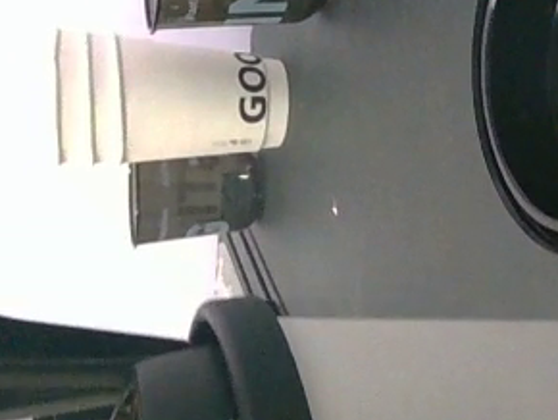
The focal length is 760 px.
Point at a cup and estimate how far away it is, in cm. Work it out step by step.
Pixel: (141, 101)
Edges: (56, 98), (287, 98)
Size in pixels = 287 - 56 = 231 px
Actual size ≈ 14.2 cm
Depth = focal length · actual size / size in pixels = 760 · 14.2 / 231 = 46.7 cm
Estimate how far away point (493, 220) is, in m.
0.26
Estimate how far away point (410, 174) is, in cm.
32.0
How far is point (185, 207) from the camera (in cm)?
55.4
